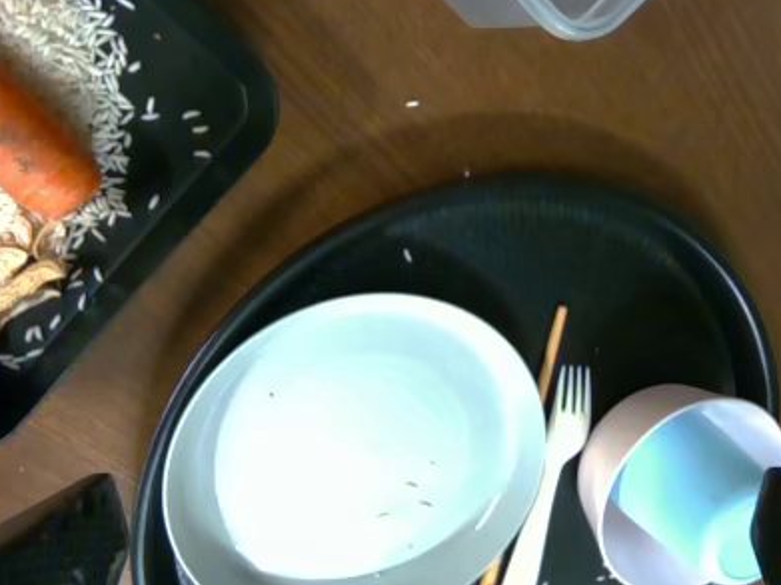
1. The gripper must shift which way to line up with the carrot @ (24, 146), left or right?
left
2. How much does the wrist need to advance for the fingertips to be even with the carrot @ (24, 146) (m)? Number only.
0.153
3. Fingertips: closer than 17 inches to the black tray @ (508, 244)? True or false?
True.
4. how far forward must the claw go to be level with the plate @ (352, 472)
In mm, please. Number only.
183
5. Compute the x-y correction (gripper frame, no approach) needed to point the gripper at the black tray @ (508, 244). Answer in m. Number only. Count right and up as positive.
0.031, -0.056
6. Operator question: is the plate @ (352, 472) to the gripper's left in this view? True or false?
True.
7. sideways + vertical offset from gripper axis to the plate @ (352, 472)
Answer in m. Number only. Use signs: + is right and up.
-0.048, -0.163
